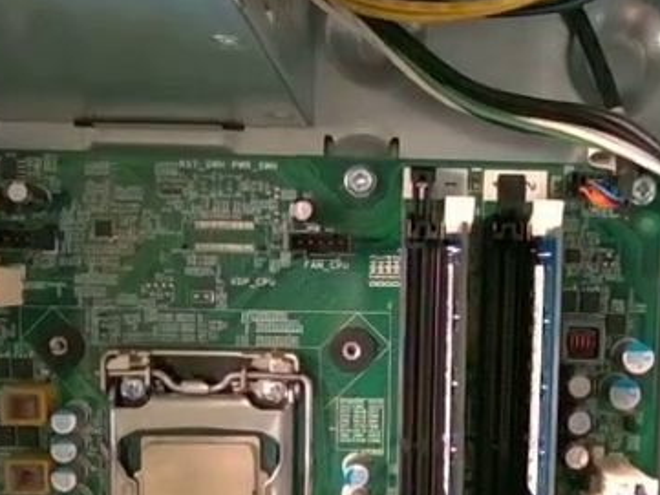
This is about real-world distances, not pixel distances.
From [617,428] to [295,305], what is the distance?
8.9 centimetres

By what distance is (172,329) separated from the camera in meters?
0.191

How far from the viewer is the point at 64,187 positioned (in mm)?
194

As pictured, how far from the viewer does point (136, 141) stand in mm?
196

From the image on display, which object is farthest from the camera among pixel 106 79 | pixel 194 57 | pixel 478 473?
pixel 478 473

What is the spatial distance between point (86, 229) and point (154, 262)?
19mm

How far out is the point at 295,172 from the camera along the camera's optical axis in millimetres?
190

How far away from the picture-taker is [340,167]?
0.189 metres

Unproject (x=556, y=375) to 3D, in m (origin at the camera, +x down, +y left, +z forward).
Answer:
(0.029, -0.051, 0.158)

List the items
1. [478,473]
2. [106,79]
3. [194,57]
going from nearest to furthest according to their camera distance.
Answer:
[194,57] → [106,79] → [478,473]

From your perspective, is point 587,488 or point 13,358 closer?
point 587,488

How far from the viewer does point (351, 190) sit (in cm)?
18.7

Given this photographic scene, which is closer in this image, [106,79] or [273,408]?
[106,79]

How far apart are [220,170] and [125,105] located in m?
0.027

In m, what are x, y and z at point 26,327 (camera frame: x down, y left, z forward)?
(0.021, 0.077, 0.194)

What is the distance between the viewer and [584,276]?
0.183m

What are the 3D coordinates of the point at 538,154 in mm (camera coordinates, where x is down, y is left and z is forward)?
(-25, -56, 191)

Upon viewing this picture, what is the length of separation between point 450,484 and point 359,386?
0.034 m

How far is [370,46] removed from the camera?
199 mm

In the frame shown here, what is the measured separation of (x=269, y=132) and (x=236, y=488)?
0.093 metres

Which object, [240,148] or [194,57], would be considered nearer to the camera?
[194,57]

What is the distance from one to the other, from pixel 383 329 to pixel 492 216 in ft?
0.132

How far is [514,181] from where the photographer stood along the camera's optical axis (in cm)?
16.8
